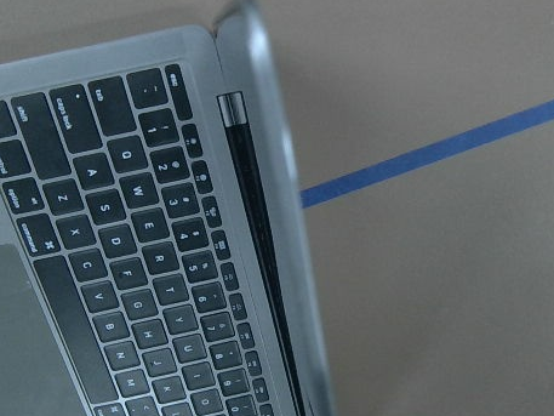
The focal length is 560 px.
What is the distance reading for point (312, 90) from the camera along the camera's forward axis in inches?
11.21

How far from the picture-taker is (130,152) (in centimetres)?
26.9

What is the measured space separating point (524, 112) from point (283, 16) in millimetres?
134

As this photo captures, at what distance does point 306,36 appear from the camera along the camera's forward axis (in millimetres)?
277

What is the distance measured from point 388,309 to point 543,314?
0.095 m

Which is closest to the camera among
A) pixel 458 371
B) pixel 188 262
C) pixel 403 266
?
pixel 188 262

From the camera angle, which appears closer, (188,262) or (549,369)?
(188,262)

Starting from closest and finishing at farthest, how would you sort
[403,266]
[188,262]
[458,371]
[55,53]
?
[55,53]
[188,262]
[403,266]
[458,371]

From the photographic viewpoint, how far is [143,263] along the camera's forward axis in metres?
0.284

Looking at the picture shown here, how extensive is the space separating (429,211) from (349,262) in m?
0.052

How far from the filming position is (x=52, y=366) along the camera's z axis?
0.301 metres

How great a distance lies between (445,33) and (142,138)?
15.6 centimetres

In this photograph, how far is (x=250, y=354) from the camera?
302mm

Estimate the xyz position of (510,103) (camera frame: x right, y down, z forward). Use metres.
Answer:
(0.121, -0.054, 0.288)

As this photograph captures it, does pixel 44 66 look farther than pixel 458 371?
No

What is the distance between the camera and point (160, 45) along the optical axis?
26.0 cm

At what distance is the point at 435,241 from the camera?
12.22 inches

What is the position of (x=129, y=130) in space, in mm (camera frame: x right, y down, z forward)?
(-68, -36, 266)

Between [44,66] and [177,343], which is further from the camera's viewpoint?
[177,343]

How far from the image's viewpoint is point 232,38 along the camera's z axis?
10.27 inches

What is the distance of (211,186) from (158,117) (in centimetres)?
4.0

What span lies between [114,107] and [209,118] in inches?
1.68

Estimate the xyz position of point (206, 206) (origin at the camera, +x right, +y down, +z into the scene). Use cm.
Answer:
(-3.4, 0.0, 27.8)
